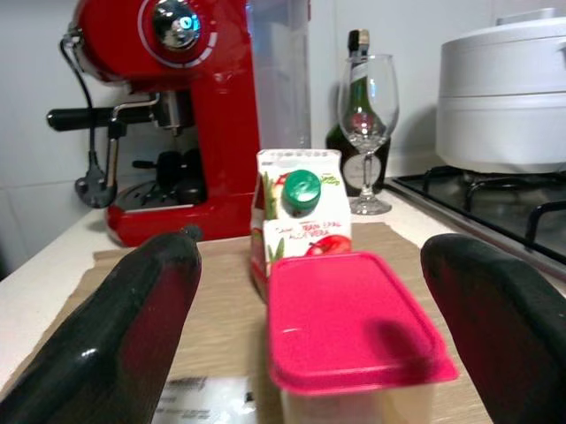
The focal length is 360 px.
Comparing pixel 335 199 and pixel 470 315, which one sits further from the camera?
pixel 335 199

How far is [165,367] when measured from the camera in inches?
3.12

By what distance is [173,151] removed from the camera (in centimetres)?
55.7

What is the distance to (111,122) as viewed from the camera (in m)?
0.382

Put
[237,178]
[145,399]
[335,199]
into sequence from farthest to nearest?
[237,178] > [335,199] > [145,399]

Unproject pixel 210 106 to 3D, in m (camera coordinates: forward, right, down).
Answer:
(0.377, -0.081, -0.111)

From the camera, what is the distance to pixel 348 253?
7.84 inches

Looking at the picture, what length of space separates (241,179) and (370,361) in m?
0.307

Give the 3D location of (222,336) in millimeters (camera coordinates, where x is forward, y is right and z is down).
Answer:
(234, -42, 81)

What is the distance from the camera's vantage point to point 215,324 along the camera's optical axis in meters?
0.246

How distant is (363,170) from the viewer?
506 millimetres

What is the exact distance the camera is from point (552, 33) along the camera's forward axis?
1.272 feet

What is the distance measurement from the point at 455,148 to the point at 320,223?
308 millimetres

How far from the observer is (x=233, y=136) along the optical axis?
1.272 ft

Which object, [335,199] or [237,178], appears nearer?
[335,199]

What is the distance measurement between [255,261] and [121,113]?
0.239 m

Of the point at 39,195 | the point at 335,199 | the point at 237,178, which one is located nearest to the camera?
the point at 335,199

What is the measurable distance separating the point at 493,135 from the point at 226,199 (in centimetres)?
32.9

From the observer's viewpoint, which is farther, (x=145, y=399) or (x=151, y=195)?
(x=151, y=195)

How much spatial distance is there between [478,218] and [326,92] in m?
0.322

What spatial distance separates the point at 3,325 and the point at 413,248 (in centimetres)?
34.9

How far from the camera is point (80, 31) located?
34.1 centimetres

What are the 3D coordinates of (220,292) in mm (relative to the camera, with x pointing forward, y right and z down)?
(287, -53, 64)
